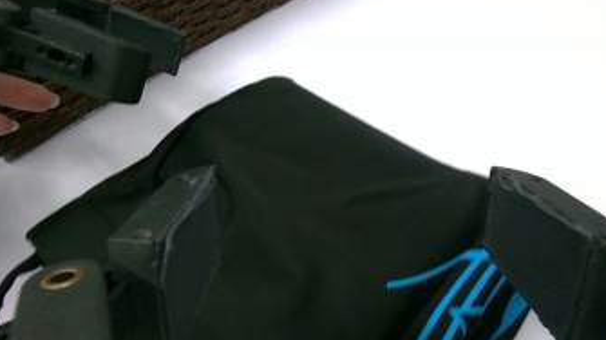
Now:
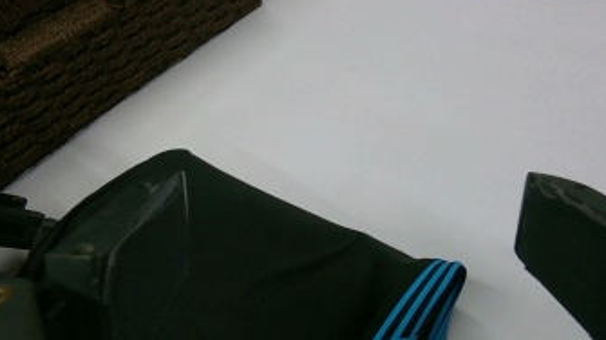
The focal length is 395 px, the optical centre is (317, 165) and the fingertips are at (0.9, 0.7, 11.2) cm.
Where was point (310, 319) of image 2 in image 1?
[408, 232]
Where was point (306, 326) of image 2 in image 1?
[404, 238]
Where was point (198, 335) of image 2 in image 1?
[301, 233]
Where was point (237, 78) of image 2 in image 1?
[333, 28]
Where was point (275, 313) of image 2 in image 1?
[374, 224]
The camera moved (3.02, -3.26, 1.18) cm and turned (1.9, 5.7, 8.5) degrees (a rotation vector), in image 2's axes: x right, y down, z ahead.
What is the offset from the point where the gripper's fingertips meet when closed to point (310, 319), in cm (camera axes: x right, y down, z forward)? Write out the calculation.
Match in image 1: (408, 232)
Lens distortion: small
Without the rotation = (408, 232) rotated by (-1.9, -5.7, -8.5) degrees = (378, 233)
Parallax in y = 233 - 319 = -86 px
Pixels from centre = 233 - 165 = 68 px
Depth = (focal length · move down - pixels from centre · move ahead) / parallax = (395 · (-3.26) - 68 · 1.18) / (-86) = (-1287.7 - 80.24) / (-86) = -1367.94 / (-86) = 15.9 cm
Right of the camera = (x - centre x) · depth / focal length = (310 - 317) · 15.9 / 395 = -0.3 cm
Down from the camera = (y - centre y) · depth / focal length = (319 - 165) · 15.9 / 395 = 6.2 cm
Offset = (right, down, depth) - fingertips = (-0.3, 6.2, 15.9) - (0.9, 0.7, 11.2) = (-1.2, 5.5, 4.7) cm
Between the fingers? no
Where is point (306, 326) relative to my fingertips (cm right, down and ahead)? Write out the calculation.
Match in image 1: (404, 238)
Lens distortion: small
Without the rotation = (404, 238) rotated by (-1.9, -5.7, -8.5) degrees = (375, 239)
Parallax in y = 239 - 326 = -87 px
Pixels from centre = 239 - 165 = 74 px
Depth = (focal length · move down - pixels from centre · move ahead) / parallax = (395 · (-3.26) - 74 · 1.18) / (-87) = (-1287.7 - 87.32) / (-87) = -1375.02 / (-87) = 15.8 cm
Right of the camera = (x - centre x) · depth / focal length = (306 - 317) · 15.8 / 395 = -0.4 cm
Down from the camera = (y - centre y) · depth / focal length = (326 - 165) · 15.8 / 395 = 6.4 cm
Offset = (right, down, depth) - fingertips = (-0.4, 6.4, 15.8) - (0.9, 0.7, 11.2) = (-1.3, 5.7, 4.6) cm
Between the fingers? no
